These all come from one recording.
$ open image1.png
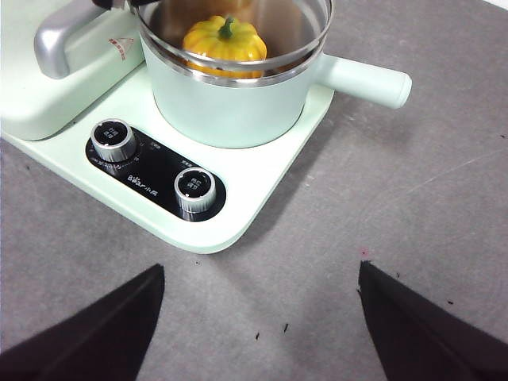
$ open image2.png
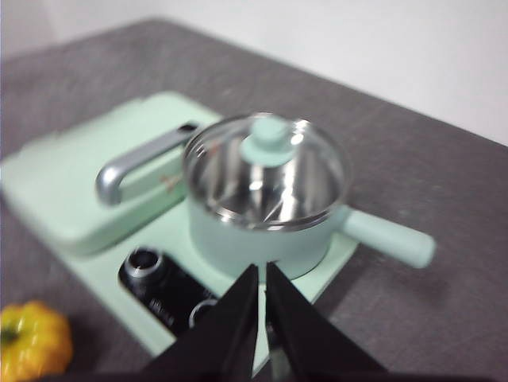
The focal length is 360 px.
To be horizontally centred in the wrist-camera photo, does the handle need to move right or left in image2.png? Left.
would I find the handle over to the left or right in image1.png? Right.
